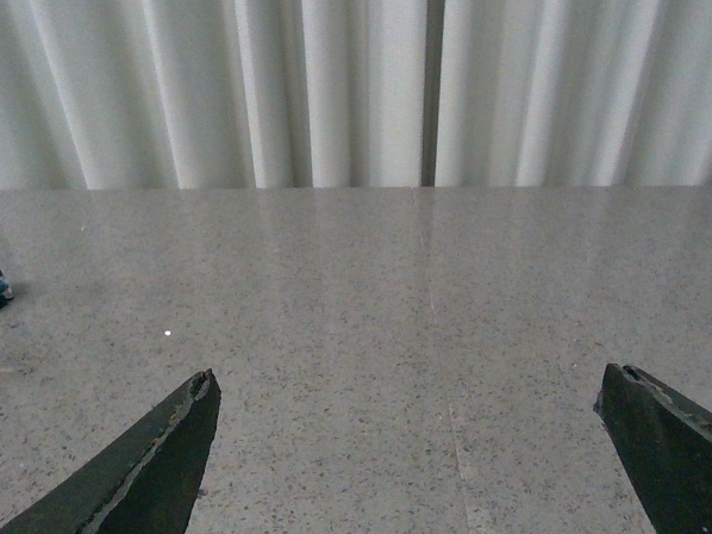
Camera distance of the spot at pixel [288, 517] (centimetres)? Approximately 24.3cm.
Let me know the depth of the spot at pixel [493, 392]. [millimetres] Approximately 317mm.
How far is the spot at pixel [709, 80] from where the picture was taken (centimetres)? Approximately 60.9cm.
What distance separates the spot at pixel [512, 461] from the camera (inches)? Approximately 10.6in.
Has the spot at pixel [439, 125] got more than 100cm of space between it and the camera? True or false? False.
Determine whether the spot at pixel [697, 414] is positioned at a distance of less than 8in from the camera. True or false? True.
